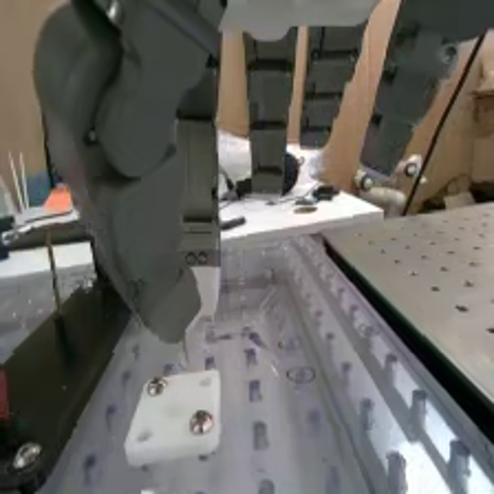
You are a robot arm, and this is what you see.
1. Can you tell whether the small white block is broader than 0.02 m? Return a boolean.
True
